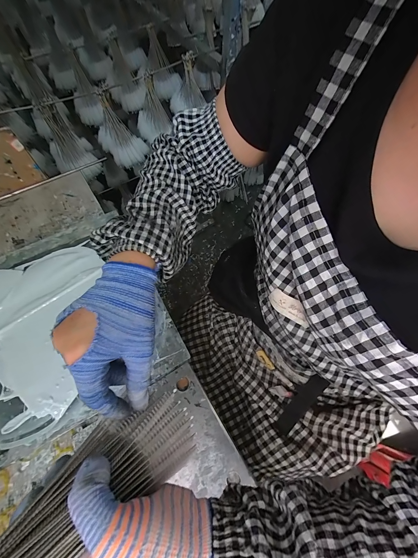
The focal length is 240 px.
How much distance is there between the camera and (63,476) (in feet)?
0.609

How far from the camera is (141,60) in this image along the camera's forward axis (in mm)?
930

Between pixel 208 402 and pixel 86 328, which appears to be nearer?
pixel 86 328

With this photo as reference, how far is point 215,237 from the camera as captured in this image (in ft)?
4.207

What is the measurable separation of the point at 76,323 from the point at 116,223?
113mm

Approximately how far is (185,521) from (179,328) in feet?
1.174

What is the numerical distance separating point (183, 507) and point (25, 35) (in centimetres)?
178.1

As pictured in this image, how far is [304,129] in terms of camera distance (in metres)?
0.206

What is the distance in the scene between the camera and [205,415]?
0.352 metres

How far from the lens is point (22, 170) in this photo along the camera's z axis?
1.643ft

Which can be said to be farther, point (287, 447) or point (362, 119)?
point (287, 447)

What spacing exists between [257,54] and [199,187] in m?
0.151

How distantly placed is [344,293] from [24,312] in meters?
0.476

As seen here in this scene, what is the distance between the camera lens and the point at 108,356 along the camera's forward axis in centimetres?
19.9

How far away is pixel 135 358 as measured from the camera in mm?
220

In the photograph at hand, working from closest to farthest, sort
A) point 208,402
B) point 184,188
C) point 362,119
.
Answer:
point 362,119, point 184,188, point 208,402

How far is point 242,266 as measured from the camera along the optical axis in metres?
0.478

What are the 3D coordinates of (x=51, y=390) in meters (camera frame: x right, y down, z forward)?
(-0.236, 0.167, 0.357)

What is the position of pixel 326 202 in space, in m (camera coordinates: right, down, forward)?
(0.102, -0.066, 0.206)

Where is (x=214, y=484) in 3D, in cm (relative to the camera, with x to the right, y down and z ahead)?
(0.8, 27.5, 32.0)

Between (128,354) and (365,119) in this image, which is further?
(128,354)

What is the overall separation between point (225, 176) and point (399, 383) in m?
0.304

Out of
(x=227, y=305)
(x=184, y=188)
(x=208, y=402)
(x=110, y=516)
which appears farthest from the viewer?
(x=227, y=305)
